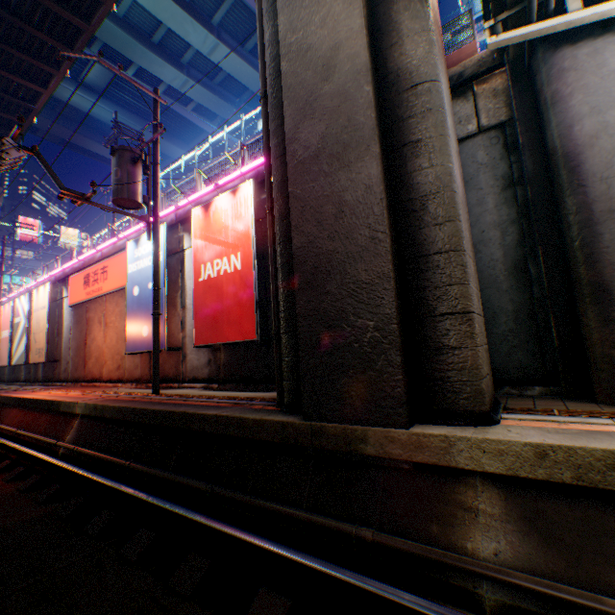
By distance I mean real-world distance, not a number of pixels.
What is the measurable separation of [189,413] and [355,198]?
15.9ft

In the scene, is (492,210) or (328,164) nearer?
(328,164)

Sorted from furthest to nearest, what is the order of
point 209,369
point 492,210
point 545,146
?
point 209,369 → point 492,210 → point 545,146

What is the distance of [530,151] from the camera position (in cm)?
510

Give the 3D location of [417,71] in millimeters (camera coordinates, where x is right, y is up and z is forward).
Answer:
(1529, 3279, 4273)

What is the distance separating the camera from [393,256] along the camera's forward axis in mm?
4023

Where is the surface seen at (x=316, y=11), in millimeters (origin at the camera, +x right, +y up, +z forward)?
(144, 4689, 4863)

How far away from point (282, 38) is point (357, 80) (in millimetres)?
1996

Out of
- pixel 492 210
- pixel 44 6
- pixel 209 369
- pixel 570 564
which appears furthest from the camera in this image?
pixel 44 6

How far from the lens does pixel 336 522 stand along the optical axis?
3500 millimetres

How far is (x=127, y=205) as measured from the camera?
30.1ft

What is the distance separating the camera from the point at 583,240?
14.1 feet

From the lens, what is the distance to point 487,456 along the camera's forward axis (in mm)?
3088

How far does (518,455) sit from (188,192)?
3385cm

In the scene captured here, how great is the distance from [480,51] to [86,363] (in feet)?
87.5

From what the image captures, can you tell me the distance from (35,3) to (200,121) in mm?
32246

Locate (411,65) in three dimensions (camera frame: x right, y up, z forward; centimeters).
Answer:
(146, 339, 432)

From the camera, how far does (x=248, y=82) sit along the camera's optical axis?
32156 mm

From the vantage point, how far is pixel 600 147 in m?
4.22

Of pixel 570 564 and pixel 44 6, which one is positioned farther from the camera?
pixel 44 6

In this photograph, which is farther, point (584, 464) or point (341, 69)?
point (341, 69)

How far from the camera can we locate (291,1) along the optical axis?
5.19 metres

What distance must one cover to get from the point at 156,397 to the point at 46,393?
7.40m
